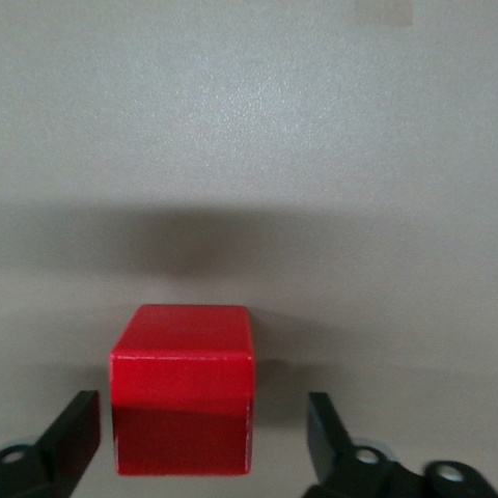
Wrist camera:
Prompt: how far is the red block at pixel x=183, y=405 off the gripper centerline, left or right, in inches? Reply in plain English.
Response: Should be 0.2 inches to the left.

Prompt: What is the vertical displacement of the red block at pixel x=183, y=405 from the gripper axis in the gripper's frame, in inches? Reply in plain English.
Response: The red block at pixel x=183, y=405 is 0.5 inches up.

Prompt: How far is the red block at pixel x=183, y=405 from where the picture was taken, in inches? Reply in plain English.
Response: Somewhere near 5.5 inches.

